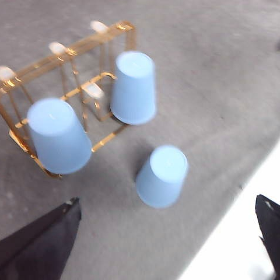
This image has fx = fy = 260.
### After a 3.9 inches push forward along its pointing axis, is the end effector still shy of the free cup near [163, 176]? Yes or no?
Yes.

### How far do the fingertips need to slide left or right to match up with the free cup near [163, 176]?
Left: 0.4 inches.

### How much farther forward along the gripper's axis is the rack near [13, 125] than the fingertips?
10.4 inches.

### What left-right shift would put the TCP in line with the rack near [13, 125]?
Left: 8.9 inches.

